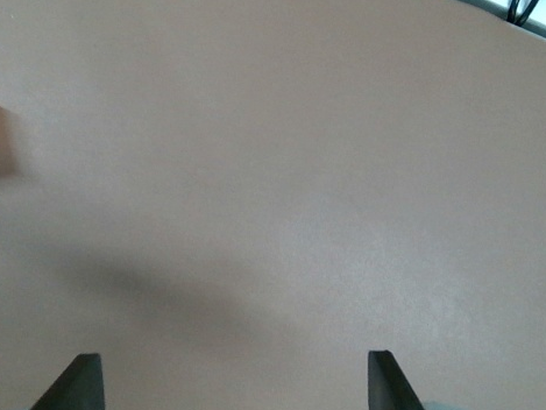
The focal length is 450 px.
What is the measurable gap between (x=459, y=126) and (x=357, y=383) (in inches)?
9.32

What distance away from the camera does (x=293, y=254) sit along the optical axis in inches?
14.91

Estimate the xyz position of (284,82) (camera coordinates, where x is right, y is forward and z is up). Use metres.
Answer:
(0.010, 0.399, 0.109)

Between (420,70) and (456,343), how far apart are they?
0.238m

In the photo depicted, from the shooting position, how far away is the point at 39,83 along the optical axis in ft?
1.286

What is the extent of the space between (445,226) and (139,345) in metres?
0.273

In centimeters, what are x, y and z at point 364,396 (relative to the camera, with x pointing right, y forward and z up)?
(7.4, 36.5, -15.4)

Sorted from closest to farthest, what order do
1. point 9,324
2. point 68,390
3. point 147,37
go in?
1. point 68,390
2. point 9,324
3. point 147,37

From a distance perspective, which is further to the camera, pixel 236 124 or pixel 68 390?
pixel 236 124

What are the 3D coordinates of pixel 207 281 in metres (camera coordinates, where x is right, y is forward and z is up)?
(-0.054, 0.373, -0.063)

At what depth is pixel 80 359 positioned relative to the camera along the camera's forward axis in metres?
0.143

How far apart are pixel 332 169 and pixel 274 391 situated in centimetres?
18.9

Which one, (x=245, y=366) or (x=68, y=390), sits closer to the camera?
(x=68, y=390)

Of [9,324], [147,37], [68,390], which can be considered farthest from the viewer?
[147,37]

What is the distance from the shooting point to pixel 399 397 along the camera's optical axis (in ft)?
0.393

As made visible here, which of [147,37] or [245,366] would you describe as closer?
[245,366]

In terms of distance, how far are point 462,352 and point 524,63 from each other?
26.3cm

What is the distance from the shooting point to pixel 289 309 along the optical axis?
1.222ft

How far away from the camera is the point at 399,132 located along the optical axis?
1.300 feet

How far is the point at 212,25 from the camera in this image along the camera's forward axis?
404 mm

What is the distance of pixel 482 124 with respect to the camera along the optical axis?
0.400m

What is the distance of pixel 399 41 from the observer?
40.8 cm

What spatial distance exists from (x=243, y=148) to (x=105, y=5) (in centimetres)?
18.6
